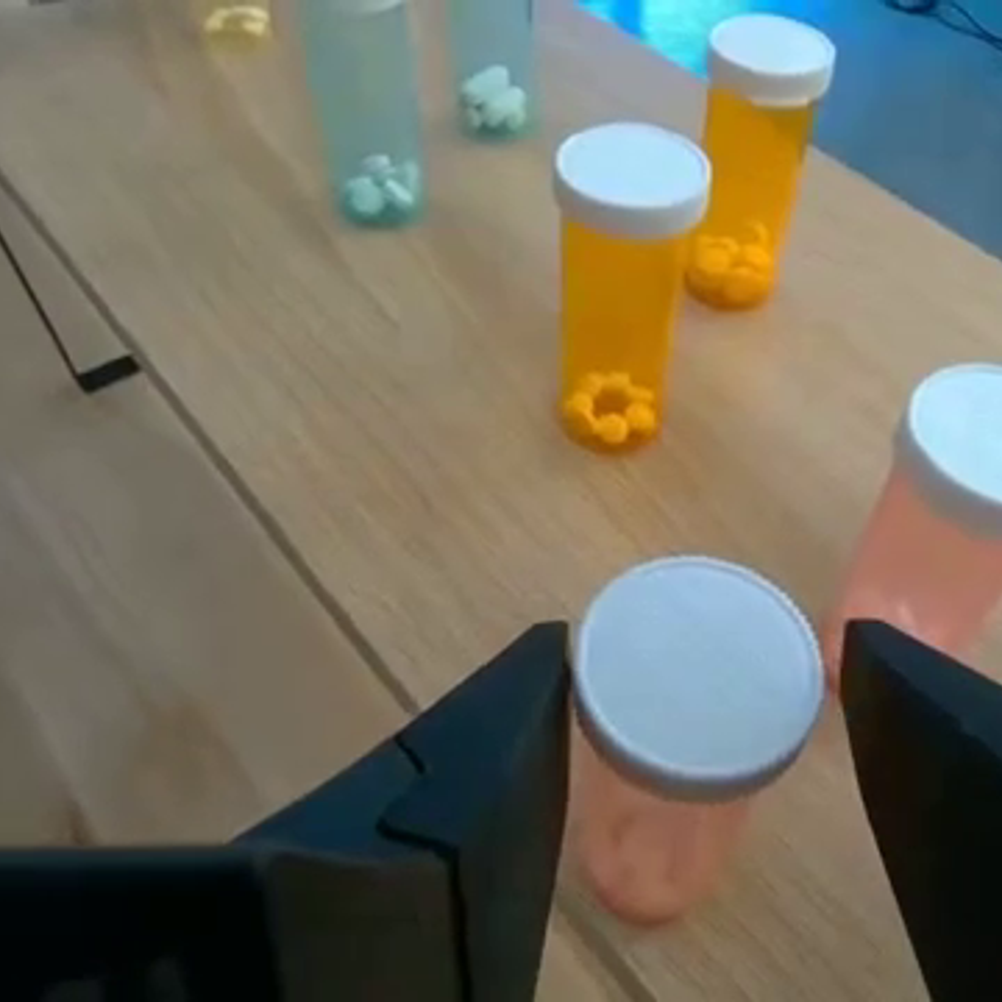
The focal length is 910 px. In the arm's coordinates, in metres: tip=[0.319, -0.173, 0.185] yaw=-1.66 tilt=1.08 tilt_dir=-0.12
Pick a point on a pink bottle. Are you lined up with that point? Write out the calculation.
Pink bottle: at (686, 730)
Where the gripper would land, going straight down: (724, 654)
Error right in the picture: about -0.006 m
Error up in the picture: about -0.013 m
Picture right, in the arm's axes = (cos(yaw), sin(yaw)) = (cos(-1.66), sin(-1.66)) = (-0.089, -0.996)
Picture up, in the arm's axes = (-sin(yaw), cos(yaw)) = (0.996, -0.089)
Move = error right * picture right + error up * picture up = -0.006 * (-0.089, -0.996) + (-0.013) * (0.996, -0.089) = (-0.012, 0.007) m
Goal = tip + move = (0.319, -0.173) + (-0.012, 0.007) = (0.307, -0.166) m
Distance to move = sqrt((-0.012)^2 + 0.007^2) = 0.014 m
Lined up (within 0.02 m)? 0.014 < 0.02, so yes
